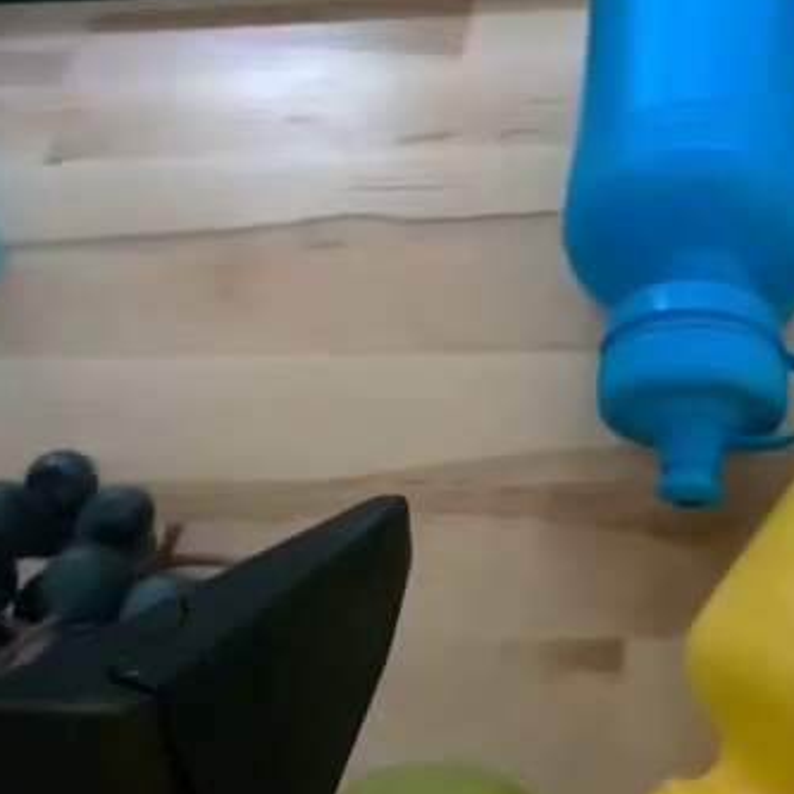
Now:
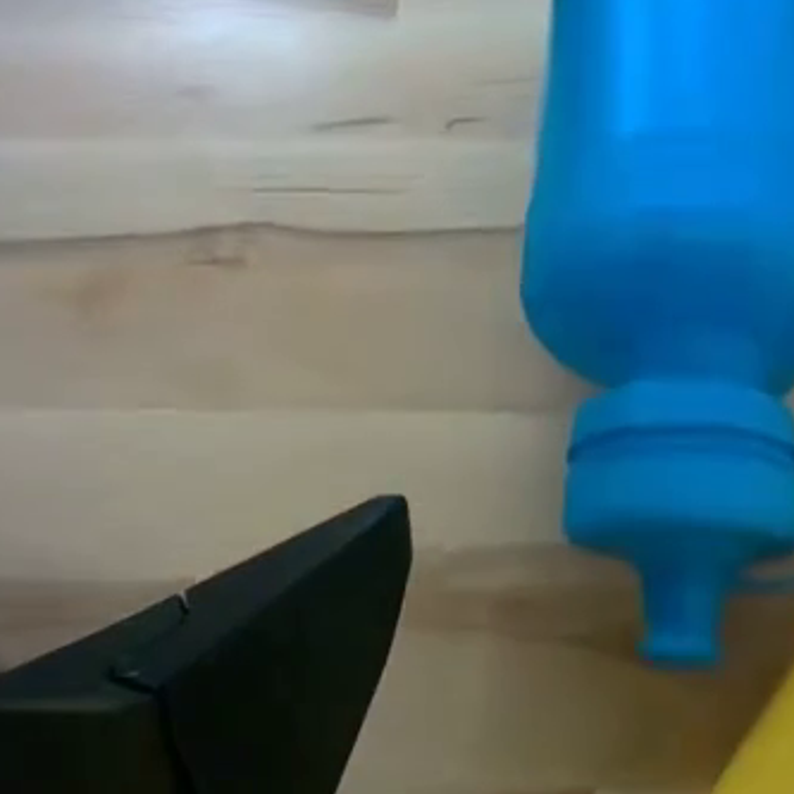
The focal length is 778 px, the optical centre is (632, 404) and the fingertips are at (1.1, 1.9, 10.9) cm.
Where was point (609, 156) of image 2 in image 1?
[632, 123]
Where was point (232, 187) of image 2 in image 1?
[333, 188]
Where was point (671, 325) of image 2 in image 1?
[679, 245]
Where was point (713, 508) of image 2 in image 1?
[710, 370]
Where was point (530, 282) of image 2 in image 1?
[570, 226]
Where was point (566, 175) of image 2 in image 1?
[599, 141]
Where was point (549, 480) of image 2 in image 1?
[587, 400]
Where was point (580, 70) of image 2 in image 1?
[612, 62]
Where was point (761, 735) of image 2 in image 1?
[751, 546]
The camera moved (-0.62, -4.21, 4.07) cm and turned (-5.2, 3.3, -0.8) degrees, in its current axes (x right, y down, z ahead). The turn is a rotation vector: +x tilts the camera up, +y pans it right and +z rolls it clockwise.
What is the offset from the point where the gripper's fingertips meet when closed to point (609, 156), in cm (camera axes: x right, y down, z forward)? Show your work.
Match in image 1: (632, 123)
Lens distortion: small
With the camera's turn undone = (632, 123) rotated by (5.2, -3.3, 0.8) degrees = (591, 39)
Shift in y = 39 - 156 = -117 px
Pixels from centre = 39 - 404 = -365 px
Depth = (focal length * move down - pixels from centre * move ahead) / shift = (778 * (-4.21) - (-365) * 4.07) / (-117) = (-3275.38 - (-1485.55)) / (-117) = -1789.83 / (-117) = 15.3 cm
Right of the camera = (x - centre x) * depth / focal length = (609 - 632) * 15.3 / 778 = -0.5 cm
Down from the camera = (y - centre y) * depth / focal length = (156 - 404) * 15.3 / 778 = -4.9 cm
Offset = (right, down, depth) - fingertips = (-0.5, -4.9, 15.3) - (1.1, 1.9, 10.9) = (-1.6, -6.8, 4.4) cm
Between the fingers? no
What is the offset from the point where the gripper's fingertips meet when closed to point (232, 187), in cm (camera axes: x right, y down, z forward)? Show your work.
Match in image 1: (333, 188)
Lens distortion: small
With the camera's turn undone = (333, 188) rotated by (5.2, -3.3, 0.8) degrees = (274, 99)
Shift in y = 99 - 187 = -88 px
Pixels from centre = 99 - 404 = -305 px
Depth = (focal length * move down - pixels from centre * move ahead) / shift = (778 * (-4.21) - (-305) * 4.07) / (-88) = (-3275.38 - (-1241.35)) / (-88) = -2034.03 / (-88) = 23.1 cm
Right of the camera ~ -12.0 cm
Down from the camera ~ -6.5 cm
Offset = (right, down, depth) - fingertips = (-12.0, -6.5, 23.1) - (1.1, 1.9, 10.9) = (-13.1, -8.4, 12.2) cm
Between the fingers? no
